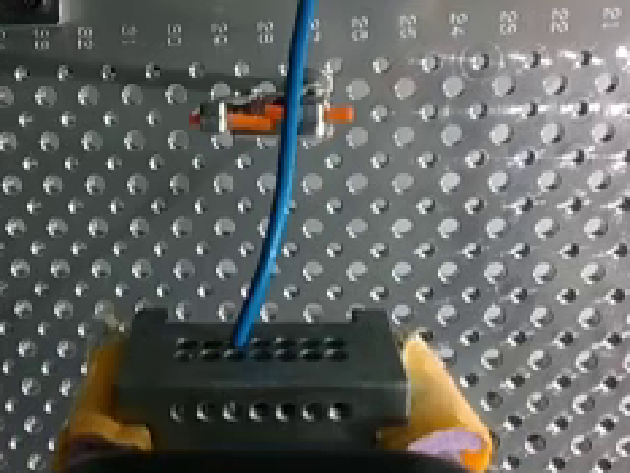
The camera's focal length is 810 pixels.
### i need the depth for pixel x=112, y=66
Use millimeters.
355 mm

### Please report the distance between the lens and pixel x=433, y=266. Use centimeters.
36.6 cm

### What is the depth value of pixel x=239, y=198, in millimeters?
365 mm

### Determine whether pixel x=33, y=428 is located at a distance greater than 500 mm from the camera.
no

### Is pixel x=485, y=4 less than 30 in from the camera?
yes

